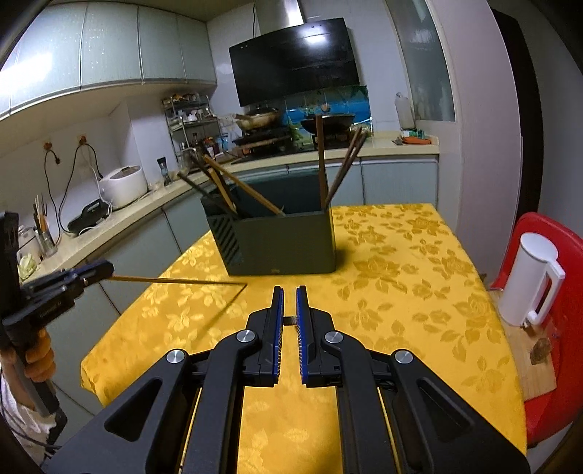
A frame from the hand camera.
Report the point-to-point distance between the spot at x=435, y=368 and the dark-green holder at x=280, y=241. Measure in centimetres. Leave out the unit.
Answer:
29.1
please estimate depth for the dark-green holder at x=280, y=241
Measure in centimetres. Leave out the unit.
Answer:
36.3
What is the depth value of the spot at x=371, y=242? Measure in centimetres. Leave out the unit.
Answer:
43.3
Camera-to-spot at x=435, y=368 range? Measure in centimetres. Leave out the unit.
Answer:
17.8
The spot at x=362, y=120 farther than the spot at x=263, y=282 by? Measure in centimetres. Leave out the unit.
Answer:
93.0
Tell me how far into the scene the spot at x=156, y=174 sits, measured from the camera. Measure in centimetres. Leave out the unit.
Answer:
120.1
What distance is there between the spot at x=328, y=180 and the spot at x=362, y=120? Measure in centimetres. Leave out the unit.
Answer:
66.1
